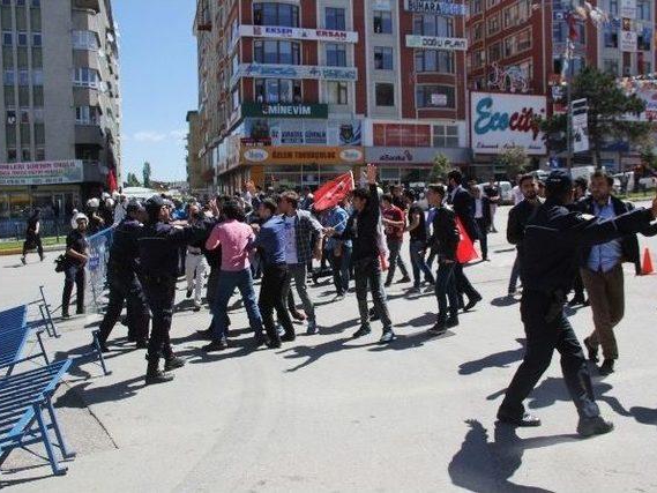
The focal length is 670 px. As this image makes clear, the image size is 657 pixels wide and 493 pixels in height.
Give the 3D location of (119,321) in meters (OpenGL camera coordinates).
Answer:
(-3.23, -1.16, -10.47)

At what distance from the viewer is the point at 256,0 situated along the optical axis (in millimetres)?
48676

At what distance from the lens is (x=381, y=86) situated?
52807mm

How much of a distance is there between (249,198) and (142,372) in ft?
38.3

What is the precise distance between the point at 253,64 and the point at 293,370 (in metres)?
44.2

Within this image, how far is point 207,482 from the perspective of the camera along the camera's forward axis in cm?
434

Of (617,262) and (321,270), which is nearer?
(617,262)

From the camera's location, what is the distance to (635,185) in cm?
3943

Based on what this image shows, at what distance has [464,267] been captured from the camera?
13.9 m

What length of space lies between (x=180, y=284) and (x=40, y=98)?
3743cm

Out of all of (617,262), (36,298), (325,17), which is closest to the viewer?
(617,262)

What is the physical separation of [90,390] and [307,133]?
44.3 meters

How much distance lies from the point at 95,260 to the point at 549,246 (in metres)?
8.98

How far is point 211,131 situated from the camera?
242 ft

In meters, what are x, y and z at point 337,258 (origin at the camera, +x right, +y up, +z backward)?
(0.16, -0.20, -11.79)

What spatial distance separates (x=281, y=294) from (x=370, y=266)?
1.17 metres

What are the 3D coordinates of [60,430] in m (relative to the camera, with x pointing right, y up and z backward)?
(-2.03, -1.39, -5.14)

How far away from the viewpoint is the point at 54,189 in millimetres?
45425

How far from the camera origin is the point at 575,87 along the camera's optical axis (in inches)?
2045

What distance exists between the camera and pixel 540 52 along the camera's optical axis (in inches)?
2250

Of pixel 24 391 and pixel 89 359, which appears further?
pixel 89 359

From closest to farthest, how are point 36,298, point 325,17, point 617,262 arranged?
point 617,262
point 36,298
point 325,17
